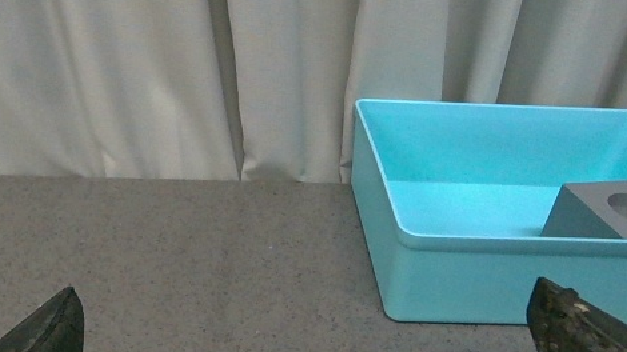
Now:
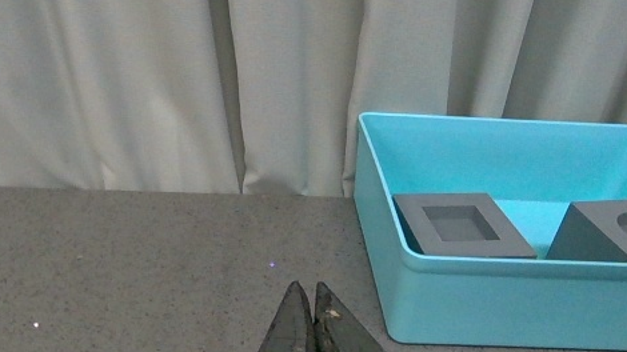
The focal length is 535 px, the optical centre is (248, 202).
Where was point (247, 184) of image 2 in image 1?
[246, 171]
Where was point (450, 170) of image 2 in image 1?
[445, 155]
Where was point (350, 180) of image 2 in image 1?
[347, 166]
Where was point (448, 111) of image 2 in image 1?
[443, 97]
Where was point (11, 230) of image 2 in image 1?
[14, 216]
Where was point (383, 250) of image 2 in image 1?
[379, 231]
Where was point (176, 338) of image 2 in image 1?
[178, 317]
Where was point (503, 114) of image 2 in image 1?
[497, 99]
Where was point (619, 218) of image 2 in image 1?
[610, 198]
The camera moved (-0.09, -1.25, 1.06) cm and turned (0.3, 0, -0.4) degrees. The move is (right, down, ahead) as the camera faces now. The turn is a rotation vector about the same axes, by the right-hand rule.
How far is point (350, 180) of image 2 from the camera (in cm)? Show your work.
In image 1: (347, 166)
Lens distortion: small
With the camera's turn undone = (347, 166) rotated by (-0.3, 0, 0.4) degrees = (347, 170)
Parallax in y = 170 - 180 = -10 px
Pixels from centre = 170 - 202 = -32 px
Depth = (focal length * move down - pixels from centre * move ahead) / parallax = (535 * (-1.25) - (-32) * 1.06) / (-10) = (-668.75 - (-33.92)) / (-10) = -634.83 / (-10) = 63.5 cm
